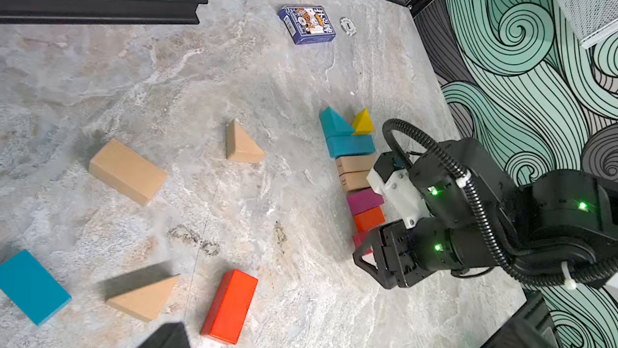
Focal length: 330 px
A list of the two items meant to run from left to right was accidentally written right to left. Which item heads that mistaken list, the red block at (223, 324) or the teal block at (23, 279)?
the red block
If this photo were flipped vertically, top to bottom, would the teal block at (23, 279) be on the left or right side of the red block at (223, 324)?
left
